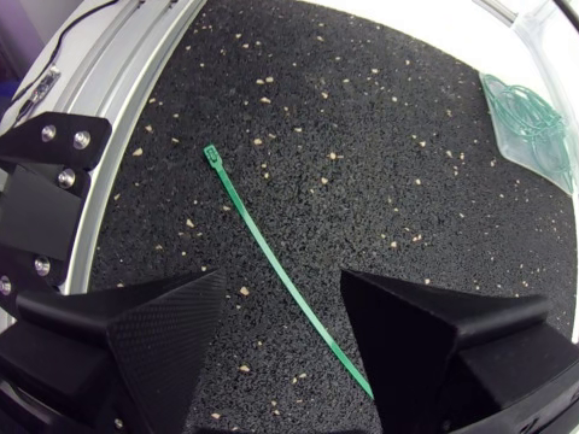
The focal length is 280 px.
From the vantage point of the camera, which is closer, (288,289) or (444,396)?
(444,396)

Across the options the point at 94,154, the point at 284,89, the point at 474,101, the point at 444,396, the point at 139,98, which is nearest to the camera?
the point at 444,396

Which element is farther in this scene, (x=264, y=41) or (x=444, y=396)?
(x=264, y=41)

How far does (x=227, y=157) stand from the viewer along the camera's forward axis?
0.19 metres

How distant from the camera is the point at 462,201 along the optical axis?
214 millimetres

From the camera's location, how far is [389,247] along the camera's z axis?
0.19 metres

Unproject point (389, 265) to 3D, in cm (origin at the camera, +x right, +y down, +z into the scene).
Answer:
(7.3, 3.6, 19.0)

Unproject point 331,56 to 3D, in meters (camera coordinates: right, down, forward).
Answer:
(0.040, -0.153, 0.228)

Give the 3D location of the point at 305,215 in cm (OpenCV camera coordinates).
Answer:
(1.1, -0.1, 18.9)

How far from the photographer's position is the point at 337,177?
0.20m

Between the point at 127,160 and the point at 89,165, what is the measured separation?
3.6cm

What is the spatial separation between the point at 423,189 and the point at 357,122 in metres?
0.08

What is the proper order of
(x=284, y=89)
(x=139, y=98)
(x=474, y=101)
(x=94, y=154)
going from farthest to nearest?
(x=474, y=101), (x=284, y=89), (x=139, y=98), (x=94, y=154)

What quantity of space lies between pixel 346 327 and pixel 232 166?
137mm

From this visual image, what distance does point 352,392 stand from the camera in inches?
6.50

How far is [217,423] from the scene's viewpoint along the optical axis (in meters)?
0.15

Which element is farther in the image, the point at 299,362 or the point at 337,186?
the point at 337,186

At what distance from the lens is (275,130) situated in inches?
7.86

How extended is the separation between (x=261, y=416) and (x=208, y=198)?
0.16 meters

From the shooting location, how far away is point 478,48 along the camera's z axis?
0.31 metres

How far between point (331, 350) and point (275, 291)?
57 millimetres

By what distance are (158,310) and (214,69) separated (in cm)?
20.9

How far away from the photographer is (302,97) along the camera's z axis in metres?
0.21
